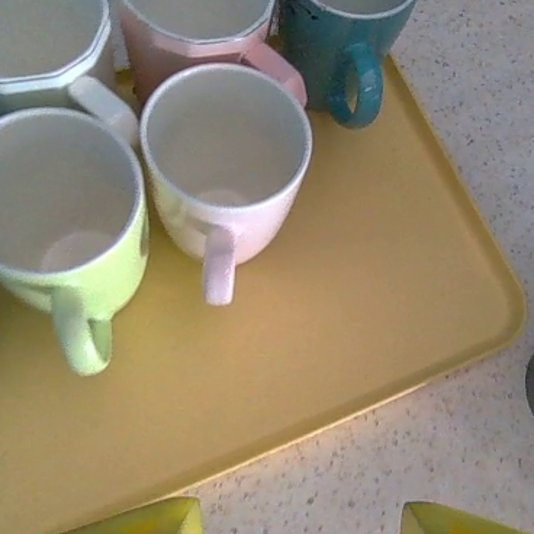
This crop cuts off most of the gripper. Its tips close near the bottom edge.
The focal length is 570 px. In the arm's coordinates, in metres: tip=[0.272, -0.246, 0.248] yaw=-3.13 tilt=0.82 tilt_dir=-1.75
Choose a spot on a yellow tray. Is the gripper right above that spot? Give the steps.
Yellow tray: at (385, 286)
Spot straight below the gripper: (220, 518)
Error right in the image ≈ 0.100 m
Error up in the image ≈ 0.143 m
Image right, in the arm's axes = (cos(yaw), sin(yaw)) = (cos(-3.13), sin(-3.13)) = (-1.000, -0.012)
Image up, in the arm's axes = (-sin(yaw), cos(yaw)) = (0.012, -1.000)
Move = error right × image right + error up × image up = 0.100 × (-1.000, -0.012) + 0.143 × (0.012, -1.000) = (-0.098, -0.144) m
New position = tip + move = (0.272, -0.246) + (-0.098, -0.144) = (0.174, -0.390) m
Distance to move = √((-0.098)² + (-0.144)²) = 0.174 m
Lined up (within 0.02 m)? 0.174 ≥ 0.02, so no
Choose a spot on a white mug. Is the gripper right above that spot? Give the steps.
White mug: at (227, 135)
Spot straight below the gripper: (220, 518)
Error right in the image ≈ -0.010 m
Error up in the image ≈ 0.197 m
Image right, in the arm's axes = (cos(yaw), sin(yaw)) = (cos(-3.13), sin(-3.13)) = (-1.000, -0.012)
Image up, in the arm's axes = (-sin(yaw), cos(yaw)) = (0.012, -1.000)
Move = error right × image right + error up × image up = -0.010 × (-1.000, -0.012) + 0.197 × (0.012, -1.000) = (0.012, -0.197) m
New position = tip + move = (0.272, -0.246) + (0.012, -0.197) = (0.284, -0.443) m
Distance to move = √(0.012² + (-0.197)²) = 0.197 m
Lined up (within 0.02 m)? 0.197 ≥ 0.02, so no
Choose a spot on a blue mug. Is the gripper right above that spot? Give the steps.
Blue mug: at (343, 22)
Spot straight below the gripper: (220, 518)
Error right in the image ≈ 0.047 m
Error up in the image ≈ 0.251 m
Image right, in the arm's axes = (cos(yaw), sin(yaw)) = (cos(-3.13), sin(-3.13)) = (-1.000, -0.012)
Image up, in the arm's axes = (-sin(yaw), cos(yaw)) = (0.012, -1.000)
Move = error right × image right + error up × image up = 0.047 × (-1.000, -0.012) + 0.251 × (0.012, -1.000) = (-0.044, -0.252) m
New position = tip + move = (0.272, -0.246) + (-0.044, -0.252) = (0.228, -0.498) m
Distance to move = √((-0.044)² + (-0.252)²) = 0.256 m
Lined up (within 0.02 m)? 0.256 ≥ 0.02, so no
